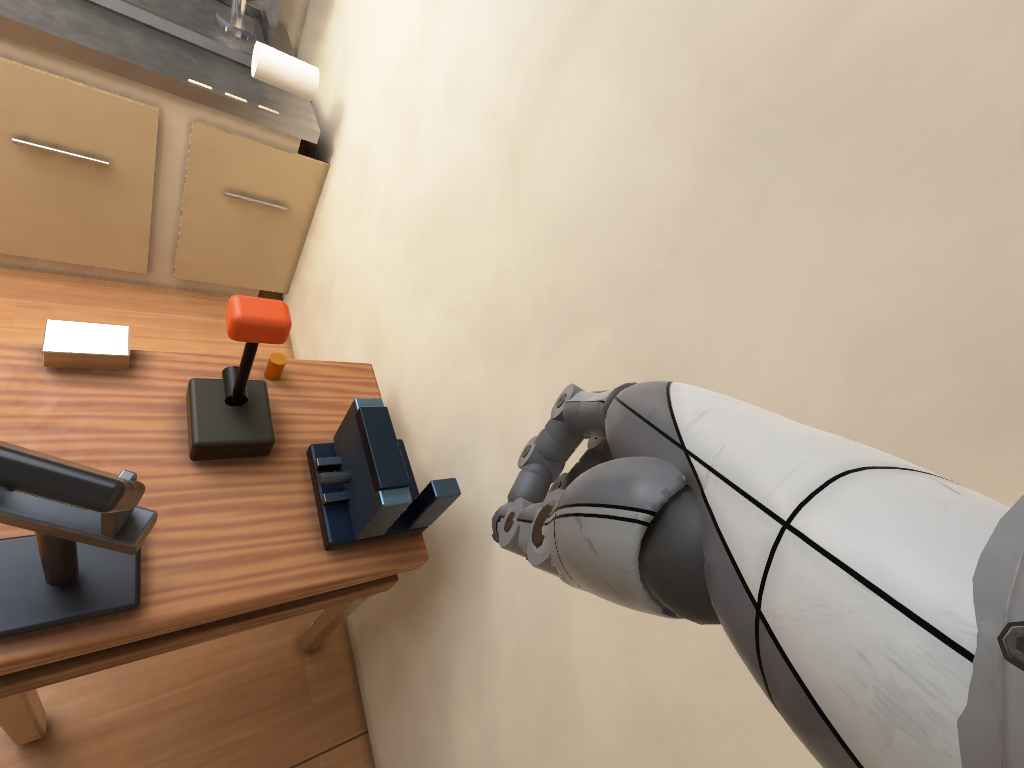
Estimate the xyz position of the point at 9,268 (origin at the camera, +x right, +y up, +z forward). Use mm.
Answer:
(-1848, 425, 1711)

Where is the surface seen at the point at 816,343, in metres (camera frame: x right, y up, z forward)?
(0.351, 0.047, 0.537)

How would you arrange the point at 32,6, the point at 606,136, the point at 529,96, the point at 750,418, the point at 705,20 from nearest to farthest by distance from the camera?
1. the point at 750,418
2. the point at 705,20
3. the point at 606,136
4. the point at 529,96
5. the point at 32,6

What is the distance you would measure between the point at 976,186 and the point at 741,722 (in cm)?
65.0

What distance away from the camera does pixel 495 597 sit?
38.36 inches

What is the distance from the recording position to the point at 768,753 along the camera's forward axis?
1.852 feet

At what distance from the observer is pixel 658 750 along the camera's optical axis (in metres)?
0.677

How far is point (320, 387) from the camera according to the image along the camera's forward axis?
1143 millimetres

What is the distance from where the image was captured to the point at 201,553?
0.800 meters

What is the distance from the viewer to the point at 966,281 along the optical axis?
44.3cm

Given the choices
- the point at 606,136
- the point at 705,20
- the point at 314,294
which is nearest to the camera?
the point at 705,20

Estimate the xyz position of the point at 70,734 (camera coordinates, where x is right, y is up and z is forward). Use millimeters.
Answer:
(-1061, -842, 1118)

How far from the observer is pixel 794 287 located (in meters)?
0.556

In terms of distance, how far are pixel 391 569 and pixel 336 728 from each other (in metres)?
0.824

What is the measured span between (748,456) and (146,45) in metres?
2.126

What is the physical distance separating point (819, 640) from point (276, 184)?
2.165 meters

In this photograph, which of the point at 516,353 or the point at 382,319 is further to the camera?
the point at 382,319

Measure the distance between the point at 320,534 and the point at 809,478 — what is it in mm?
1002

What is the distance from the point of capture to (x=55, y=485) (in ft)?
1.464

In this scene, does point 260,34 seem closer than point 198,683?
No

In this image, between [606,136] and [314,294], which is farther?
[314,294]

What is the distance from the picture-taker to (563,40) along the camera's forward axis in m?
0.864

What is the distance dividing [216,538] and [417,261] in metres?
0.800
